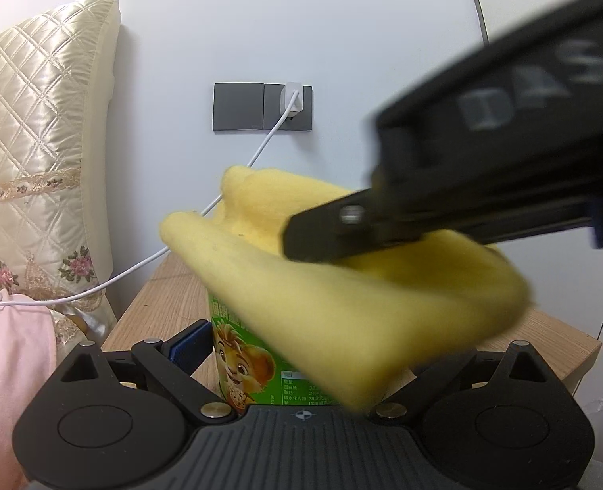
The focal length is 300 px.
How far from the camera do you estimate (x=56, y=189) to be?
0.289m

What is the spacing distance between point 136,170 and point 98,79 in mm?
173

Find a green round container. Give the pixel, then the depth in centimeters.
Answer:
[243,368], 10.3 centimeters

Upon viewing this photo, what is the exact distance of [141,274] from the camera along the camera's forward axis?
0.463 meters

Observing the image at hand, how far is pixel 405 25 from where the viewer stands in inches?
18.88

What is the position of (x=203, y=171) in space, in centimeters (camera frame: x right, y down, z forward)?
(-16.2, -12.2, 46.2)

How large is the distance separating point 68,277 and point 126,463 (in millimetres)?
407

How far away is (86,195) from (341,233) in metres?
0.406

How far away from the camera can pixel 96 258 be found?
0.363m

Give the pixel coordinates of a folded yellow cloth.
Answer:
(346, 305)

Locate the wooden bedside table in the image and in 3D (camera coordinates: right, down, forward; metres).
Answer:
(168, 297), at (-0.134, 0.052, 0.273)

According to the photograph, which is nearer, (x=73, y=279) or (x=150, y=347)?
(x=150, y=347)

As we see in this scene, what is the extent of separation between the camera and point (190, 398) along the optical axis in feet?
0.204

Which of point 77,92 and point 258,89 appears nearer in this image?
point 77,92

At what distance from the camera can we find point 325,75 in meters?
0.473

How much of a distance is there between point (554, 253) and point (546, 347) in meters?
0.440

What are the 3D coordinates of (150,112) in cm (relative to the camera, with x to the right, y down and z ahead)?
(-25.4, -22.4, 41.6)

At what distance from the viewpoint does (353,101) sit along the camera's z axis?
0.495 metres

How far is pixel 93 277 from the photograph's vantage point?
0.353 meters

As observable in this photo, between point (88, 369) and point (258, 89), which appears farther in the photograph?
point (258, 89)
